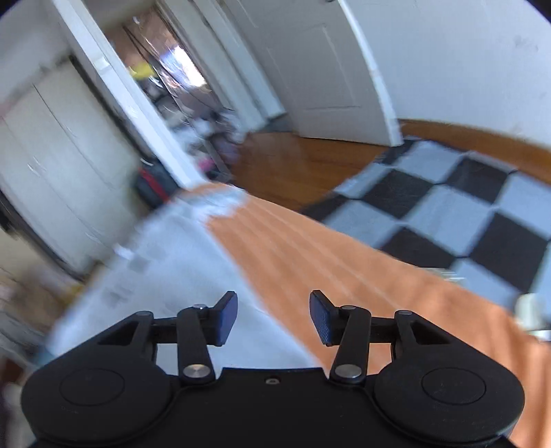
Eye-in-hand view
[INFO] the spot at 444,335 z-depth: 0.066m
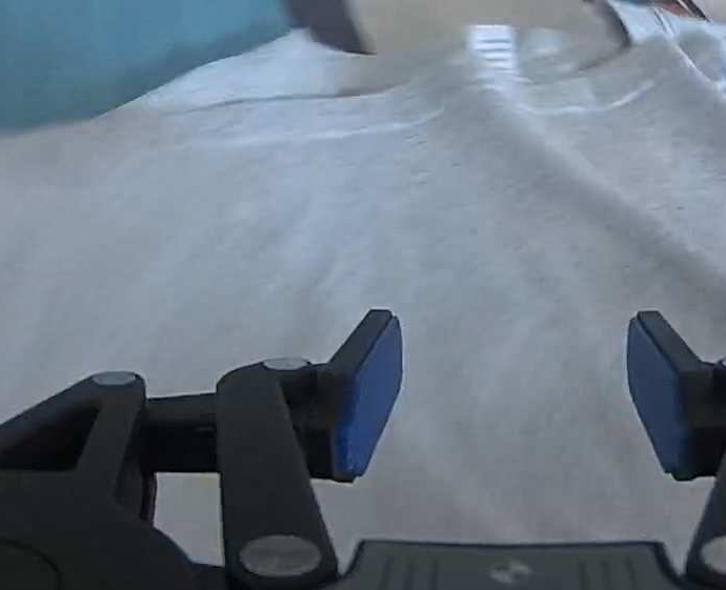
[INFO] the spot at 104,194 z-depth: 0.295m
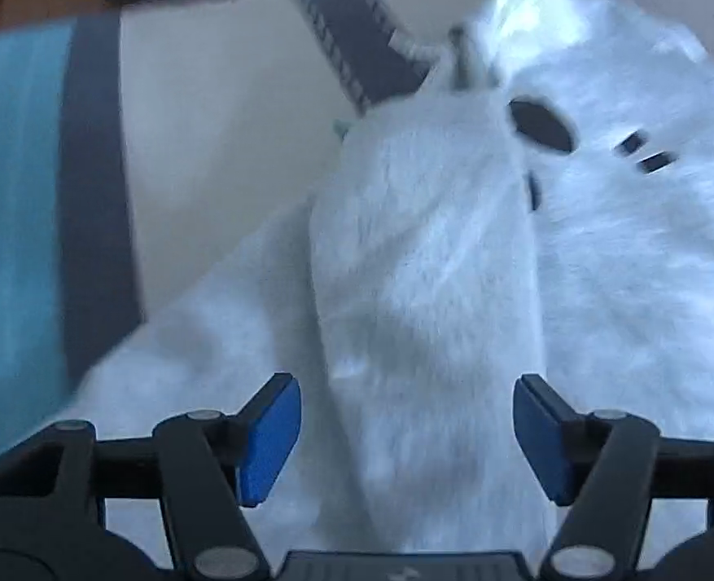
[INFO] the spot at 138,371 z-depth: 0.223m
